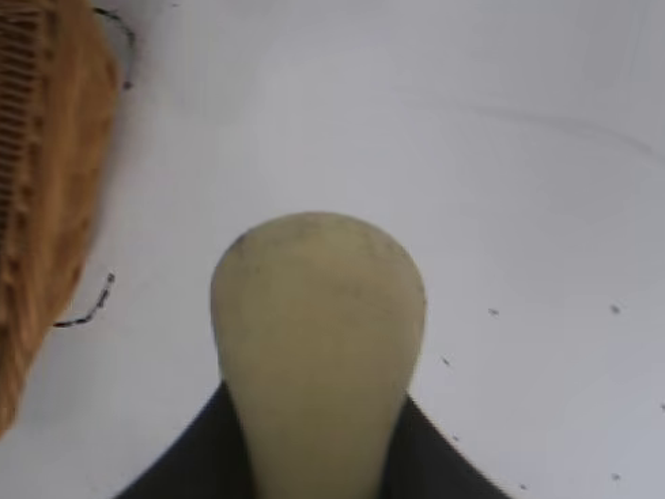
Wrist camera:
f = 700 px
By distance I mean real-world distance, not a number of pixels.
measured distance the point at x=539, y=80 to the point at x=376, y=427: 8.6 inches.
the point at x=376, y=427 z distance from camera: 3.6 inches.
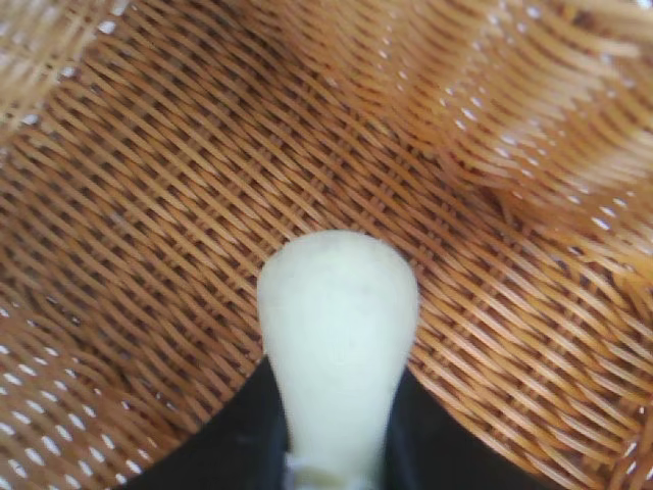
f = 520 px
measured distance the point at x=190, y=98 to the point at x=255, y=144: 1.3 inches.
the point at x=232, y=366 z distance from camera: 7.2 inches.
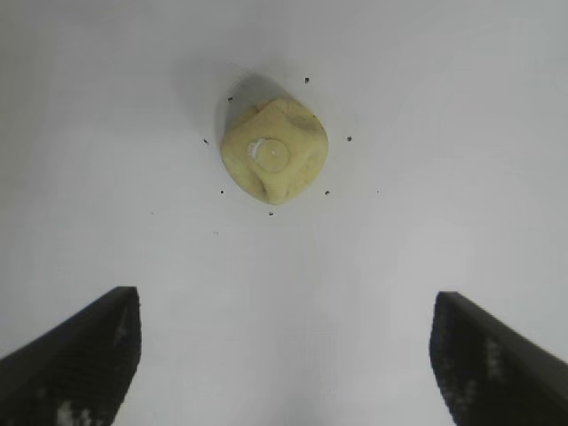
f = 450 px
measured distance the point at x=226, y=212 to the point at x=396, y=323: 5.1 inches.
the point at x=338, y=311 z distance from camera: 11.4 inches.
